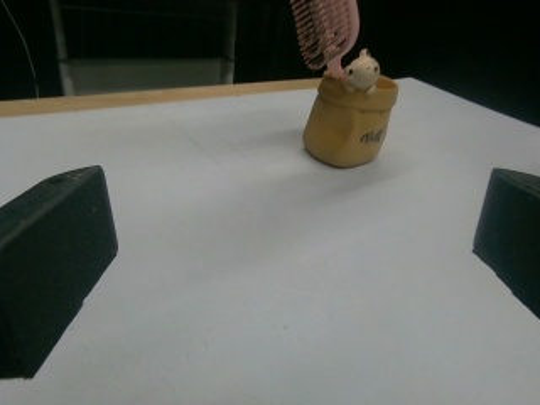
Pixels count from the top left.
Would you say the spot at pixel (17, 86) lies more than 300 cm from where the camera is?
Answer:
No
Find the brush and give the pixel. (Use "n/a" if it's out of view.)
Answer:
(326, 29)
